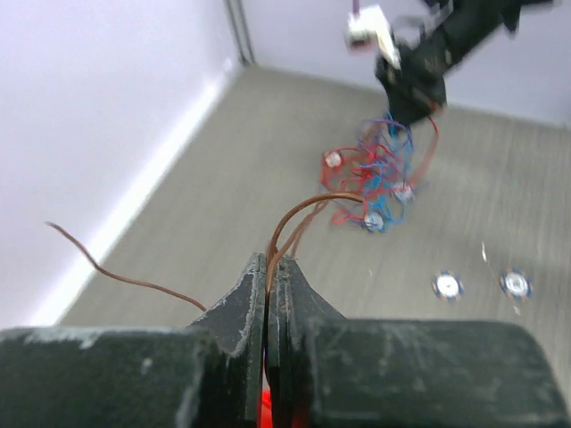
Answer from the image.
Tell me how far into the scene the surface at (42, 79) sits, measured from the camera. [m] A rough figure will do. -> Approx. 0.49 m
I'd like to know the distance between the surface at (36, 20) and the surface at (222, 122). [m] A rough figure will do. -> Approx. 0.36 m
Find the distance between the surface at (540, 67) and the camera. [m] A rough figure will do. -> Approx. 0.64 m
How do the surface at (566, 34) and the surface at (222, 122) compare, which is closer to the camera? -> The surface at (566, 34)
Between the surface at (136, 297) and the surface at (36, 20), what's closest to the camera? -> The surface at (36, 20)
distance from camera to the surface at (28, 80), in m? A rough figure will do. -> Approx. 0.48 m
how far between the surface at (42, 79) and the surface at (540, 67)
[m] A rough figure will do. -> Approx. 0.76 m
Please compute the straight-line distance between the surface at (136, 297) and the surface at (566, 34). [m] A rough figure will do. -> Approx. 0.77 m
